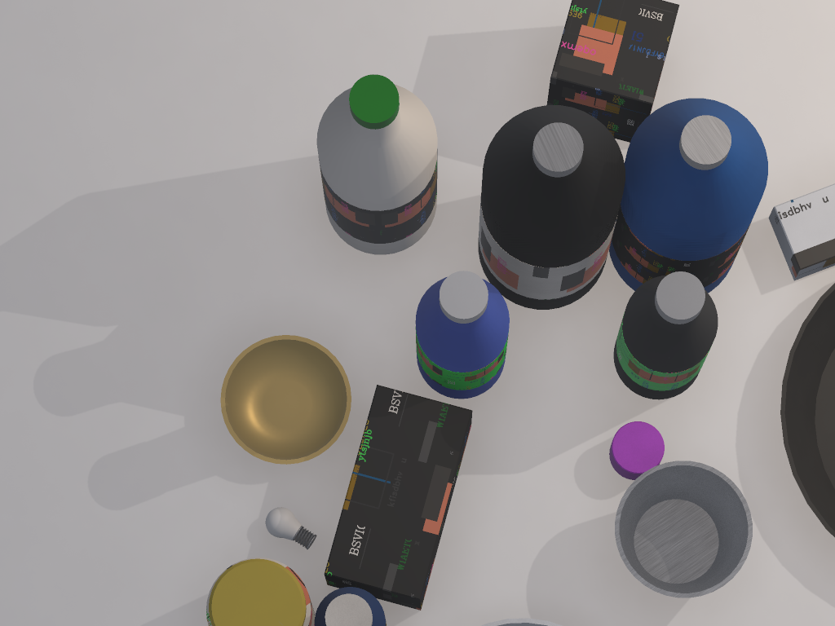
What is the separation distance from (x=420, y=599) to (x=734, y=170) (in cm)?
36.6

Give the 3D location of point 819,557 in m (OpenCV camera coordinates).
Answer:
(0.269, 0.163, 2.440)

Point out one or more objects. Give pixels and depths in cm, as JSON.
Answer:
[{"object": "bottle", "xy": [688, 192], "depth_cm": 220.9}, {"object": "bowl", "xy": [285, 399], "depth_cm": 245.6}]

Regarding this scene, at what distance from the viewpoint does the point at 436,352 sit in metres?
2.318

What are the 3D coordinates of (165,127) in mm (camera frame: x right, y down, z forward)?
(-172, -127, 2493)

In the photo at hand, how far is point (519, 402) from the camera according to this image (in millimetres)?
2459

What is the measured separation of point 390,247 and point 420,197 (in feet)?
0.380

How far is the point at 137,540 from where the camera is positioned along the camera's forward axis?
2.444 m

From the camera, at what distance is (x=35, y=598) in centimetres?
243.8

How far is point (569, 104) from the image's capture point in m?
2.429

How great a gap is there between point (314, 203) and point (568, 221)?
0.306m

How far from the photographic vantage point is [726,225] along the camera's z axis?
223.7 cm

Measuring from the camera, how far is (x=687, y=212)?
2.223 m

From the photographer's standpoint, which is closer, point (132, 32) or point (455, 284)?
point (455, 284)

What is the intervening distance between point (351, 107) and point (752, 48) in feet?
1.370

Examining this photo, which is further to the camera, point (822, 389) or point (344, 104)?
point (822, 389)

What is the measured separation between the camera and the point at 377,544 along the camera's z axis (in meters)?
2.368

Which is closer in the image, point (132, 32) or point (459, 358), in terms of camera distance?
point (459, 358)
